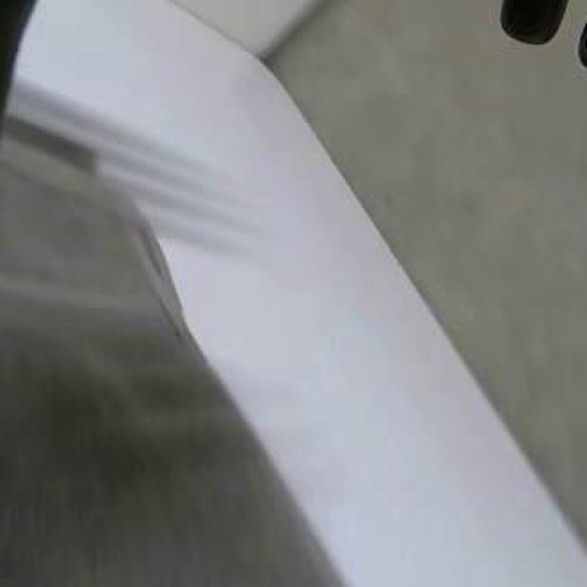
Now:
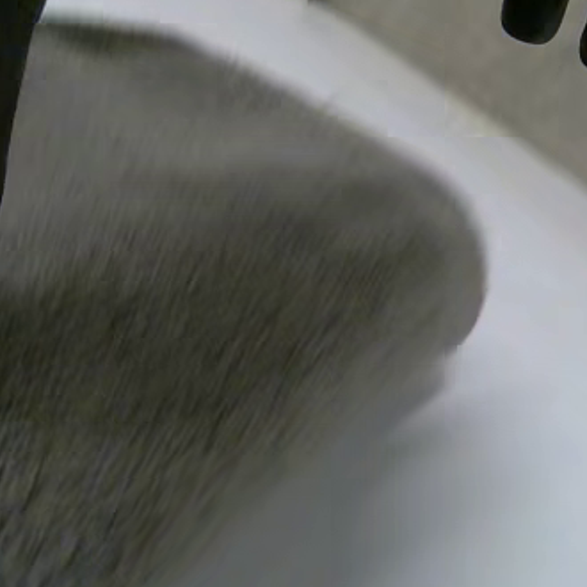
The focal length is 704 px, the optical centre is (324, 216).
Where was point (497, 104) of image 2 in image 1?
[393, 224]
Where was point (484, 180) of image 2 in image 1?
[352, 302]
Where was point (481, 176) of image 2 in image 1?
[350, 297]
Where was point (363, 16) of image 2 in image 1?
[304, 96]
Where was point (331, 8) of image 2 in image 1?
[278, 76]
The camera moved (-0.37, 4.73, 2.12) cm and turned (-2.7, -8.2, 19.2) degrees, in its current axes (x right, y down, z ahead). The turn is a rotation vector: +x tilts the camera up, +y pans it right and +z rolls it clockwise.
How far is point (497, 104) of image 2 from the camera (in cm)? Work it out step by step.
Same point in image 1: (393, 224)
Lens distortion: small
Corrected for the turn = (393, 224) rotated by (2.7, 8.2, -19.2) degrees = (488, 150)
Parallax in y = 150 - 104 = 46 px
Pixels from centre = 150 - 216 = -66 px
Depth = (focal length * move down - pixels from centre * move ahead) / parallax = (704 * 4.73 - (-66) * 2.12) / 46 = (3329.92 - (-139.92)) / 46 = 3469.84 / 46 = 75.4 cm
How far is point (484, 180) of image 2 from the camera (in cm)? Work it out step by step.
Same point in image 1: (352, 302)
Lens distortion: small
Corrected for the turn = (352, 302) rotated by (2.7, 8.2, -19.2) degrees = (474, 239)
Parallax in y = 239 - 180 = 59 px
Pixels from centre = 239 - 216 = 23 px
Depth = (focal length * move down - pixels from centre * move ahead) / parallax = (704 * 4.73 - 23 * 2.12) / 59 = (3329.92 - 48.76) / 59 = 3281.16 / 59 = 55.6 cm
